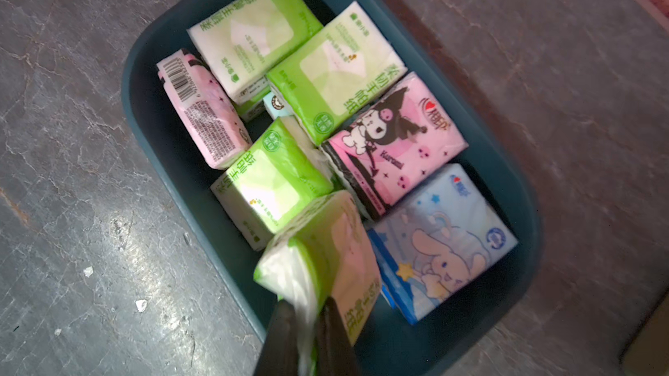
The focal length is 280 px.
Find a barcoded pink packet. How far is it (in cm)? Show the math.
Position in the image: (199, 99)
Endpoints: (173, 54), (234, 160)
Span in pixels = sqrt((234 - 173)**2 + (160 - 54)**2) = 122 px
Real span ~ 7.4 cm
Depth = focal length * real span / span in pixels = 280 * 7.4 / 122 = 17.0 cm
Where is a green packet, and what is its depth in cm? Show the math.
Position in the image: (344, 68)
Endpoints: (292, 109), (382, 35)
Span in pixels = sqrt((382 - 292)**2 + (109 - 35)**2) = 117 px
Real span ~ 7.1 cm
Depth = focal length * real span / span in pixels = 280 * 7.1 / 117 = 17.0 cm
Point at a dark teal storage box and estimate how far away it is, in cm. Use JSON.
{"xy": [404, 354], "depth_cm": 15.6}
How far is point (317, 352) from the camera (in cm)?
7.2
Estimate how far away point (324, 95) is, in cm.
16.8
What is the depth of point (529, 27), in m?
0.24
